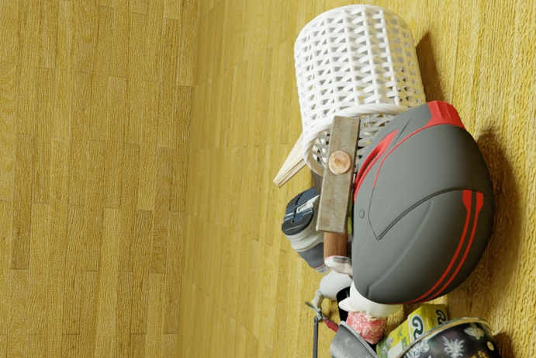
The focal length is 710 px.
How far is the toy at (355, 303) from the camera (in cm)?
105.2
